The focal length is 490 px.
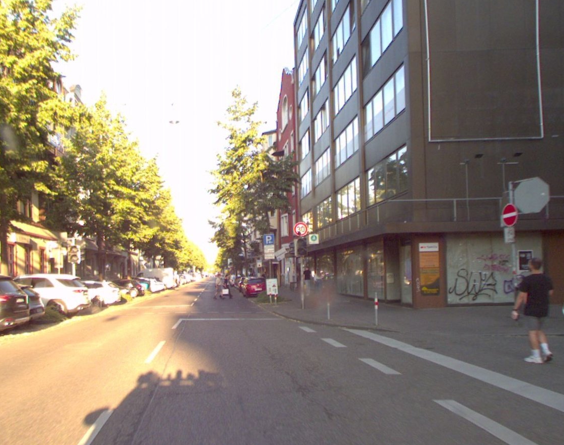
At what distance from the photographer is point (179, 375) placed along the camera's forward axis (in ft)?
23.3

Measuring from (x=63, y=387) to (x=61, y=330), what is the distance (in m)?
8.30

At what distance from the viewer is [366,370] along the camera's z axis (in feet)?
24.9

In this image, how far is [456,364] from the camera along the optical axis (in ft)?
27.2

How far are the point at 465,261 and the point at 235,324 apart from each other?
9.22 meters

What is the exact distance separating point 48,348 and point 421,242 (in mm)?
13796

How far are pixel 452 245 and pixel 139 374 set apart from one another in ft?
49.0

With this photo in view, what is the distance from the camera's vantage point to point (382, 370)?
7556mm

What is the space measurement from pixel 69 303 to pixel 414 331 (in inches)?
495

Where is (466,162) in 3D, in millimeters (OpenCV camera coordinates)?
(6444, -2067, 19516)

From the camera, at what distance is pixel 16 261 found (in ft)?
92.9

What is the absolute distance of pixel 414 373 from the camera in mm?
7422

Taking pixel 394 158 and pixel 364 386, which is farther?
pixel 394 158

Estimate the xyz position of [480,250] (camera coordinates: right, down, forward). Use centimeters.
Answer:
(703, 111, 1941)

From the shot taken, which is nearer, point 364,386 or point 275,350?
point 364,386

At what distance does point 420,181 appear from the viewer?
19190 mm

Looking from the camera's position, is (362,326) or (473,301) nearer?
(362,326)

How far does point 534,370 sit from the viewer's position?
25.8 feet

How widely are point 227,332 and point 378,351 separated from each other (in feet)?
14.9

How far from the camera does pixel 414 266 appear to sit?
19.1 metres

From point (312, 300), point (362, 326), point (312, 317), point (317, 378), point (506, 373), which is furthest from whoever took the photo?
point (312, 300)

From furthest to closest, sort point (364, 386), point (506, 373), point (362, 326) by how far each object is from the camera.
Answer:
1. point (362, 326)
2. point (506, 373)
3. point (364, 386)

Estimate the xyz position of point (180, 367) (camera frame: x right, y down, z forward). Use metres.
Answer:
(-1.70, 2.36, 7.72)
